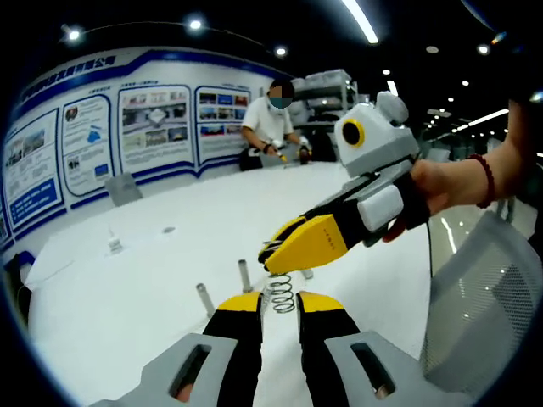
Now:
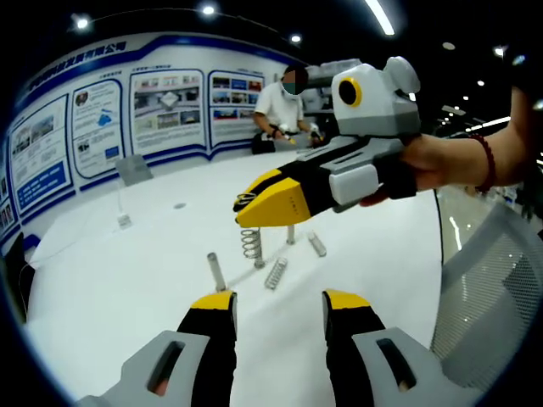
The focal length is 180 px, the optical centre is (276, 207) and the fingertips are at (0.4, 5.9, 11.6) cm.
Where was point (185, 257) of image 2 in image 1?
[176, 284]
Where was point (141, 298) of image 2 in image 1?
[136, 325]
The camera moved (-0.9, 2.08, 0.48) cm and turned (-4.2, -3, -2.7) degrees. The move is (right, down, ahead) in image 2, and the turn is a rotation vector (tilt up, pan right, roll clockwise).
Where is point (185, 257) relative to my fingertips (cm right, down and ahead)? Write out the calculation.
Match in image 1: (176, 284)
Lens distortion: too large to triangulate
Estimated depth ~ 26.8 cm
Right of the camera ~ -15.3 cm
Down from the camera ~ 8.3 cm
Offset = (right, down, depth) - fingertips = (-15.3, 8.3, 26.8) - (0.4, 5.9, 11.6) = (-15.7, 2.4, 15.2) cm
Between the fingers? no
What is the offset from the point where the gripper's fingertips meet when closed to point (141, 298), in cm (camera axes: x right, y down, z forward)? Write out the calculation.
Match in image 1: (136, 325)
Lens distortion: too large to triangulate
Estimated depth ~ 17.4 cm
Right of the camera ~ -18.8 cm
Down from the camera ~ 12.7 cm
Offset = (right, down, depth) - fingertips = (-18.8, 12.7, 17.4) - (0.4, 5.9, 11.6) = (-19.2, 6.8, 5.8) cm
Between the fingers? no
